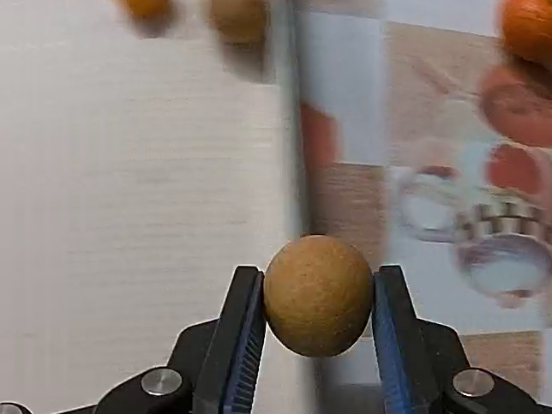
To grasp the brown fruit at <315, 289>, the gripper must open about 0.023 meters.
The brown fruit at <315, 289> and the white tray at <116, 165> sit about 0.105 meters from each other.
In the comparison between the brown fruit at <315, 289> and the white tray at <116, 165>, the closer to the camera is the brown fruit.
